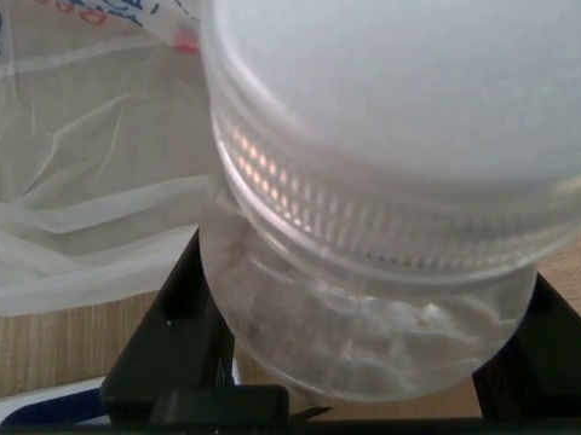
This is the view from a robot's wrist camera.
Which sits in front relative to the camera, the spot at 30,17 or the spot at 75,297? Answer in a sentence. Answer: It looks like the spot at 75,297 is nearer.
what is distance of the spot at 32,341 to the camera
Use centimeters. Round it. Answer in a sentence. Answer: The camera is 20 cm from the spot at 32,341.
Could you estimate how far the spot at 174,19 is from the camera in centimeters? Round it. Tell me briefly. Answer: Close to 28 cm.
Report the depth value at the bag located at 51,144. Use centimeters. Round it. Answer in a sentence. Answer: It's 24 cm away.
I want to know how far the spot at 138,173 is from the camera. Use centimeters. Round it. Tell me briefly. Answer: Roughly 26 cm.
